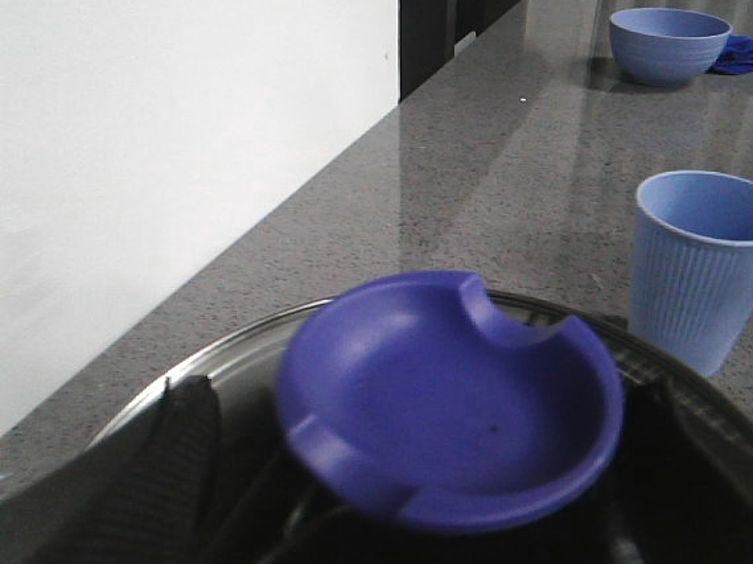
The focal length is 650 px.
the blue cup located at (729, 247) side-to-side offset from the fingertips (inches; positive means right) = +6.1
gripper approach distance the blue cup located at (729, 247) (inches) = 8.0
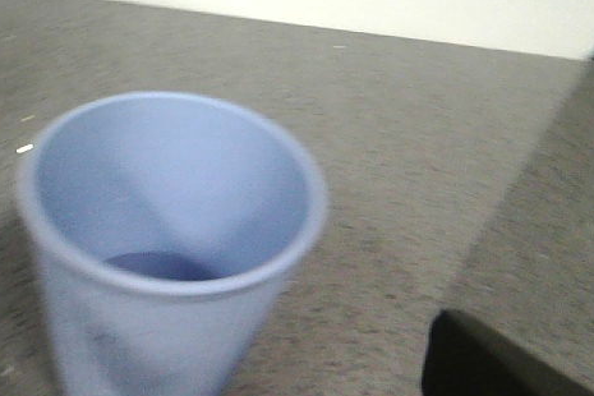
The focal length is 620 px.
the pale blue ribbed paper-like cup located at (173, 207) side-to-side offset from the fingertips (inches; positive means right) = -0.4
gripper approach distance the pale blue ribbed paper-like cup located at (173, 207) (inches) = 4.3
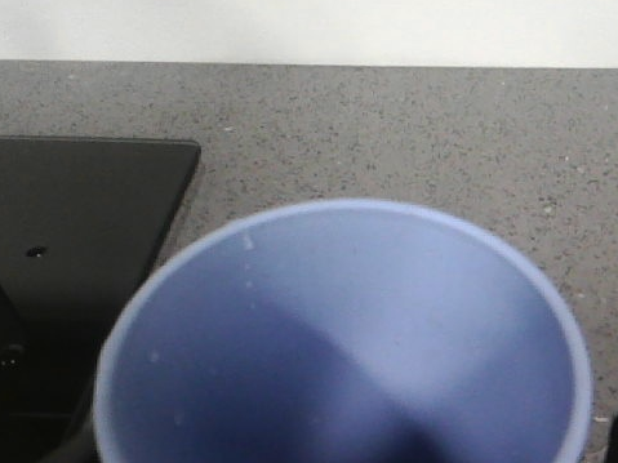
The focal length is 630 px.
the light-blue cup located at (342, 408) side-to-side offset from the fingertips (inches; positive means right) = -0.4
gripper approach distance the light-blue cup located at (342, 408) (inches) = 1.7
